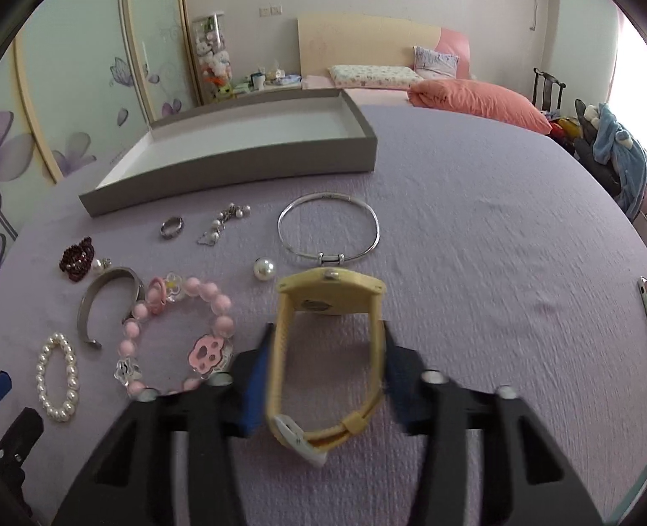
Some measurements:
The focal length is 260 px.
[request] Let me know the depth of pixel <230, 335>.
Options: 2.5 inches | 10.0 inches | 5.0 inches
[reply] 5.0 inches
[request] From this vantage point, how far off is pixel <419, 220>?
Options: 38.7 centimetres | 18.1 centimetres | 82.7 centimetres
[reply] 18.1 centimetres
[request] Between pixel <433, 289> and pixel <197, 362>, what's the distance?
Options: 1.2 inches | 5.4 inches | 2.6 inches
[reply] 5.4 inches
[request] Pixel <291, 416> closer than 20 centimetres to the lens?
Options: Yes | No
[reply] Yes
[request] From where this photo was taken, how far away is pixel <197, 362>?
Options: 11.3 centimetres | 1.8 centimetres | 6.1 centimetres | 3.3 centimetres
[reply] 11.3 centimetres
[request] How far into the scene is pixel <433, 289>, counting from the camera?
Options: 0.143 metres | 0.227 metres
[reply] 0.143 metres
